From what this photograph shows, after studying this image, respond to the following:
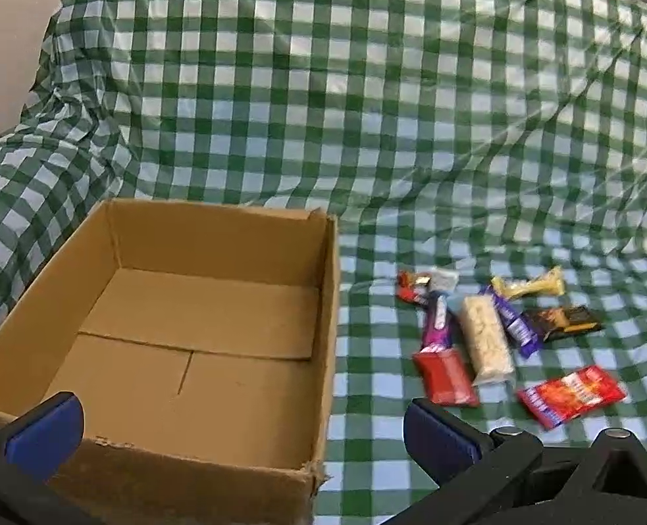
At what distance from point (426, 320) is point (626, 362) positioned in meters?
0.272

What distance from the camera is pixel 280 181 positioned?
0.759m

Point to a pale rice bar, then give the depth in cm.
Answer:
(486,340), 51.7 cm

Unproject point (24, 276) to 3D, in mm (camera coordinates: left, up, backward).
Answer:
(358, -15, -516)

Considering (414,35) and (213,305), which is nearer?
(213,305)

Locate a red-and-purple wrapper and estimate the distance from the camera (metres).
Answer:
(572, 394), 0.478 metres

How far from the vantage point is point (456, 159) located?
0.727 meters

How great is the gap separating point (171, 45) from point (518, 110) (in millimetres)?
562

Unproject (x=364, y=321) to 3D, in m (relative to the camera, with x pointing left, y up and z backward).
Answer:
(-0.049, -0.069, -0.582)

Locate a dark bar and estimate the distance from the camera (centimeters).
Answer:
(562, 322), 56.3 centimeters

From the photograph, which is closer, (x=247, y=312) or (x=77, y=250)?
(x=77, y=250)

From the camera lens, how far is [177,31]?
2.305ft

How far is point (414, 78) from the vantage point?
0.727 metres

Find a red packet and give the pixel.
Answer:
(445, 377)

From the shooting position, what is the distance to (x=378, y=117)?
2.432 ft

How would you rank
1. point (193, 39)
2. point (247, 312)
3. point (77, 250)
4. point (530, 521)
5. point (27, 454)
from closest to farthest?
point (530, 521) → point (27, 454) → point (77, 250) → point (247, 312) → point (193, 39)

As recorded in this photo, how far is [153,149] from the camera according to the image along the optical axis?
75.3cm

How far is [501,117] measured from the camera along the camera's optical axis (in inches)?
28.56

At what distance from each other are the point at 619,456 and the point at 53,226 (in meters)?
0.663

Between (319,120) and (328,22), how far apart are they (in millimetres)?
158

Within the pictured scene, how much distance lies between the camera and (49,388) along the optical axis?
1.346 ft
